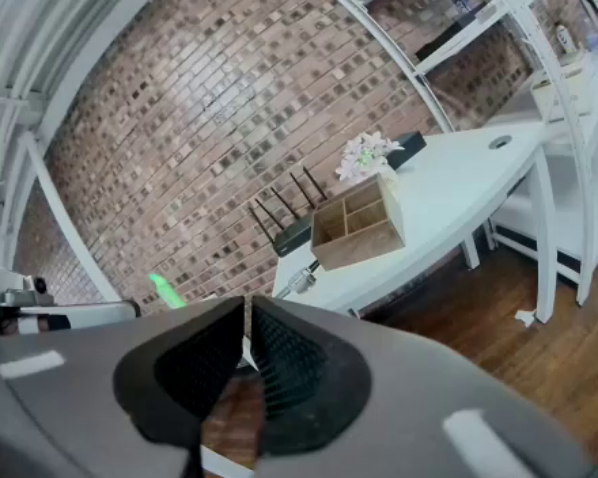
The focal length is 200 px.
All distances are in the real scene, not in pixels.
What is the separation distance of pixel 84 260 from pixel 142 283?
1.477ft

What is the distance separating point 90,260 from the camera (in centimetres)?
98.0

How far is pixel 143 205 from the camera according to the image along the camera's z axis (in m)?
0.96

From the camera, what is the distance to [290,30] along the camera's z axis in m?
0.65

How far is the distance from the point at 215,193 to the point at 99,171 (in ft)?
2.83

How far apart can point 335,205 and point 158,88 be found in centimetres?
106.8

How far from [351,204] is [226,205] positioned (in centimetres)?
66.6

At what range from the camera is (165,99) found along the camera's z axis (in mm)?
745

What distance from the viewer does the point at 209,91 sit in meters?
0.74

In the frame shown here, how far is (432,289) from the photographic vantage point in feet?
3.58

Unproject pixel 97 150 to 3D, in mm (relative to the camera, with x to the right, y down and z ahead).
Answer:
(-1257, -520, 824)

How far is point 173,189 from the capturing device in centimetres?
92.3

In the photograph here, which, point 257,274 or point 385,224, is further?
point 257,274

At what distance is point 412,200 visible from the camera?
0.51 meters

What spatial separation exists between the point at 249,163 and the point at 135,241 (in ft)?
2.96

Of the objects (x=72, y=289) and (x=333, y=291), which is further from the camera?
(x=72, y=289)

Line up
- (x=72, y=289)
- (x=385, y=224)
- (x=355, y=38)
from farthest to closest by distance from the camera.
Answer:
(x=72, y=289) > (x=355, y=38) > (x=385, y=224)

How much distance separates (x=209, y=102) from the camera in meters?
0.77

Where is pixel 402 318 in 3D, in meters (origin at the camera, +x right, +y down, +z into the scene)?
(0.558, 0.430, 1.086)

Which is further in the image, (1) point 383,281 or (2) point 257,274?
(2) point 257,274

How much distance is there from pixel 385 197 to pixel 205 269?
1005 millimetres

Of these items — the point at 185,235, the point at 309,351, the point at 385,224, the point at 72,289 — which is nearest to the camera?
the point at 309,351

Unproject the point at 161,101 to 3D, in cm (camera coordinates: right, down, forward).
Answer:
(-68.8, -69.7, 74.5)
